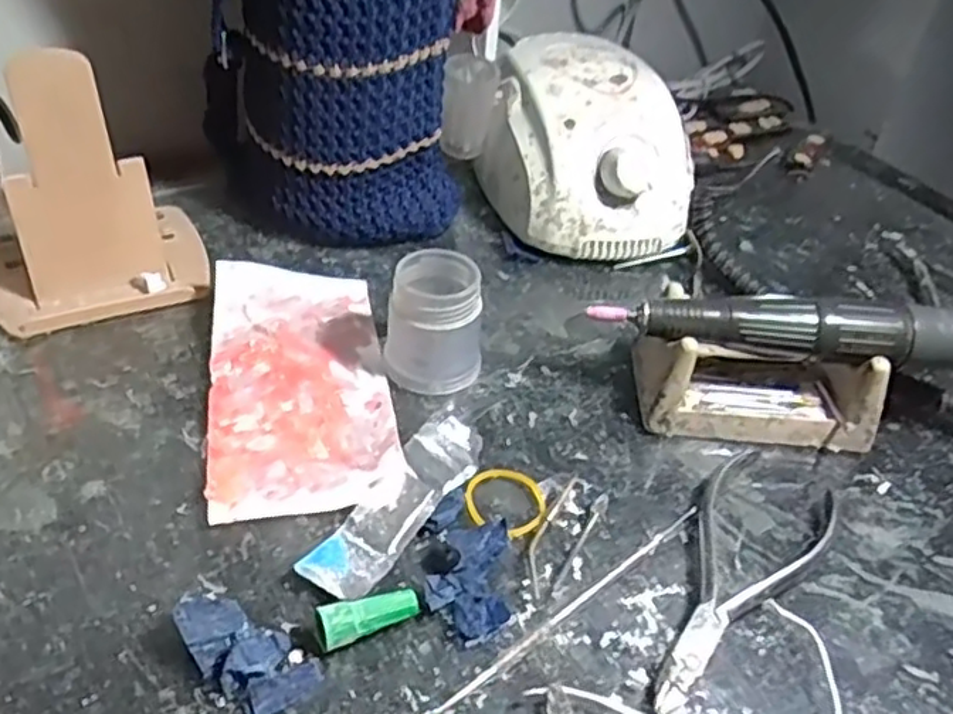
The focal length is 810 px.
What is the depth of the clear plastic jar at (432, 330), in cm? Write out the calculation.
Edge pixels: (432, 248), (432, 395)
Actual size: about 6.5 cm
Apparent size = 395 - 248 = 147 px
Distance from the camera = focal length * actual size / apparent size = 810 * 6.5 / 147 = 35.8 cm
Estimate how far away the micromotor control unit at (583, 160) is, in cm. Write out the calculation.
Edge pixels: (586, 33), (586, 261)
Actual size: about 13.3 cm
Apparent size = 261 - 33 = 228 px
Distance from the camera = focal length * actual size / apparent size = 810 * 13.3 / 228 = 47.2 cm
